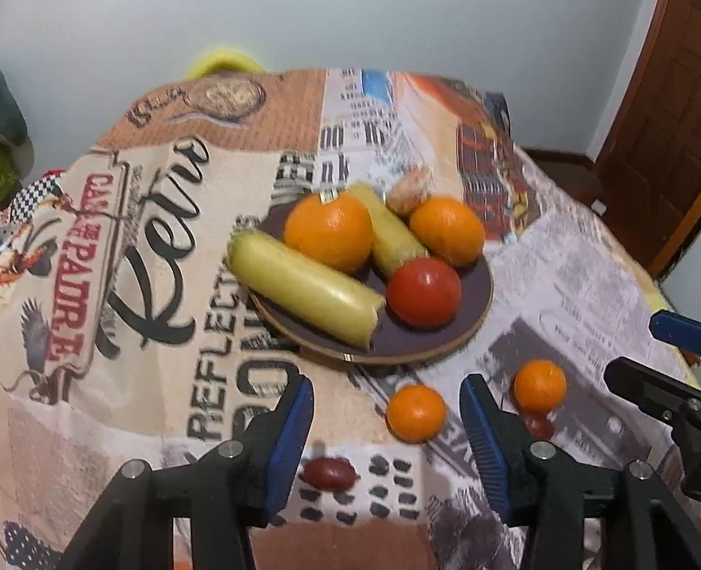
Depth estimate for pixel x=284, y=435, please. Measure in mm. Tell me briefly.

The camera is separated from pixel x=284, y=435 by 88 millimeters.

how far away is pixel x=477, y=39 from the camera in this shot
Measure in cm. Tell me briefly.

The camera is separated from pixel x=477, y=39 by 113.3 centimeters.

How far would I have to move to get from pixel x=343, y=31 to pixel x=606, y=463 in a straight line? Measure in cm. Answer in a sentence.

The real-world distance between pixel x=343, y=31 and pixel x=606, y=463 is approximately 138.1 centimeters.

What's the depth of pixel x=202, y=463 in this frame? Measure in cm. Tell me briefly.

Measured from the camera, pixel x=202, y=463 is 7.2 centimeters away.

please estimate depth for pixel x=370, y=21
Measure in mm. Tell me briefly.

The distance from the camera to pixel x=370, y=21 is 1015 millimeters.

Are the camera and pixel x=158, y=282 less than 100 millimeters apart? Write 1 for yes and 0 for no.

0

